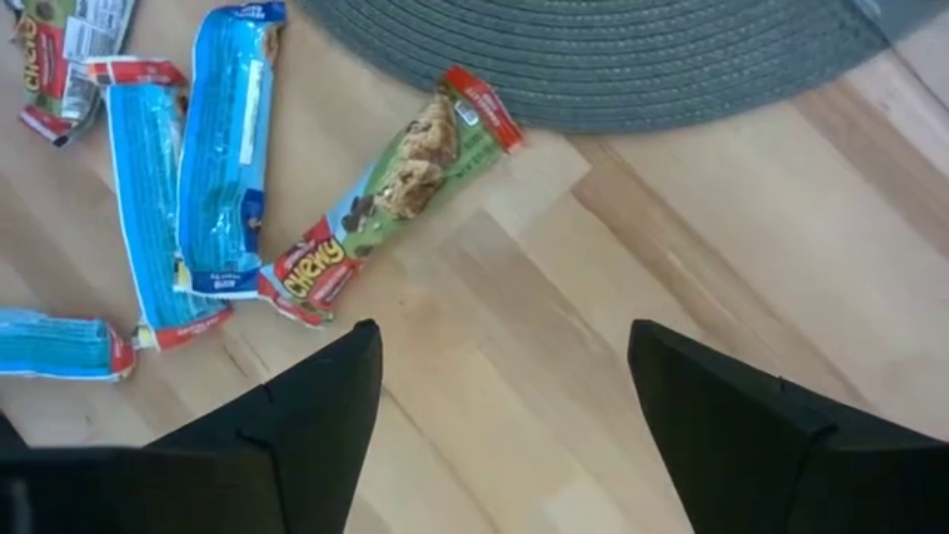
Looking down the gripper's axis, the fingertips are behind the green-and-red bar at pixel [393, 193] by 9.0 cm.
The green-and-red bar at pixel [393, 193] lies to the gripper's left.
